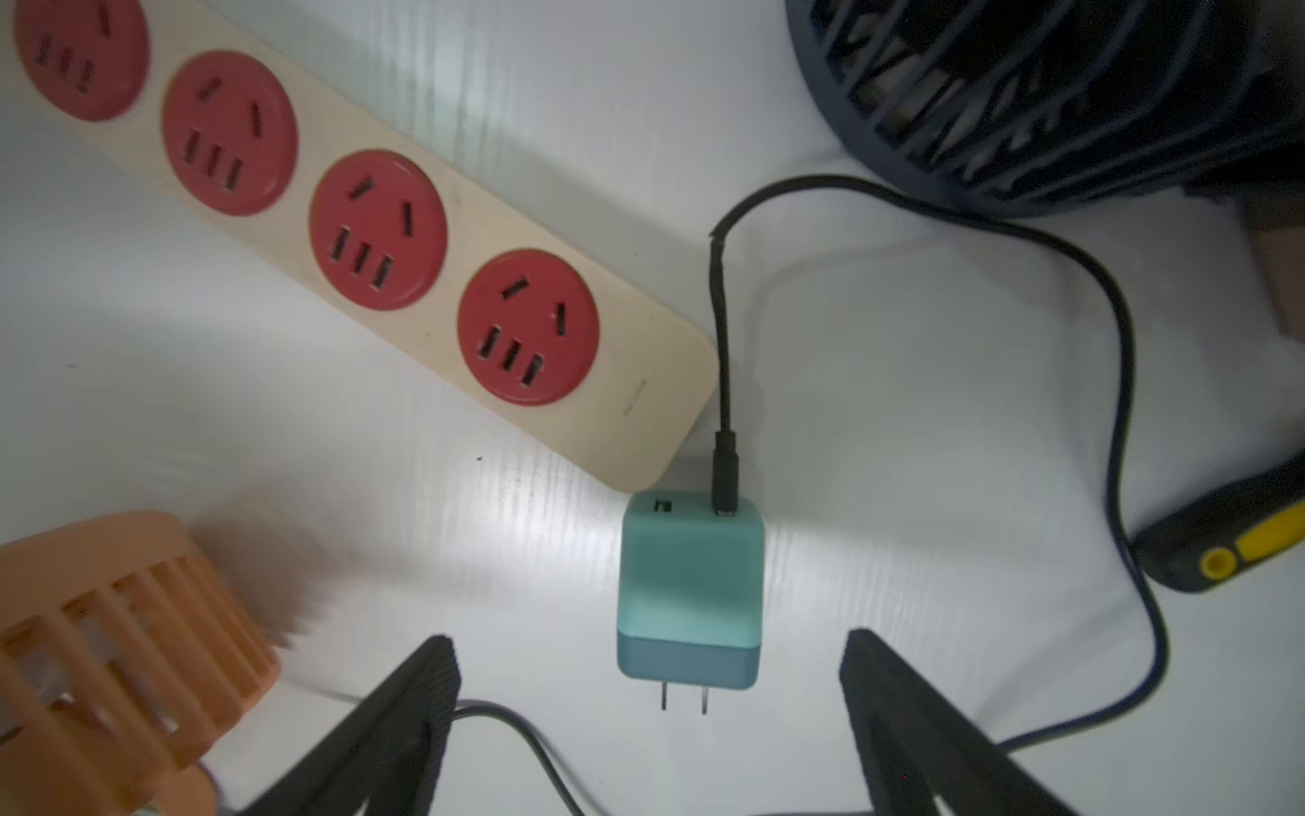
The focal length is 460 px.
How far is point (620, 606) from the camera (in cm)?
12.6
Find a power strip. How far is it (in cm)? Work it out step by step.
Pixel: (564, 349)
Edge pixels: (301, 283), (398, 135)
Size in the image = sqrt((398 - 301)^2 + (283 - 135)^2) = 177 px
Actual size: about 4.5 cm
Depth = focal length * actual size / size in the image = 460 * 4.5 / 177 = 11.7 cm
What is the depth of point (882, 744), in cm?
8.1
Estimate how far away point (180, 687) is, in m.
0.117
